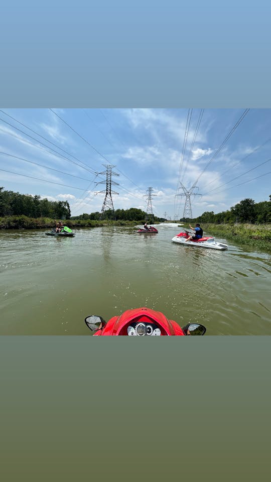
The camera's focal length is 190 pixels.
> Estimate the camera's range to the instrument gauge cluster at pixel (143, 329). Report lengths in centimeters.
153.6 cm
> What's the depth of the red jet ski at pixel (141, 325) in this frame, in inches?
61.1 in
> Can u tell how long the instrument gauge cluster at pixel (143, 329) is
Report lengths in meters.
0.280 m
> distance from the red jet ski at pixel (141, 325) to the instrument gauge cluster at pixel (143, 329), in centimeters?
3.9 cm
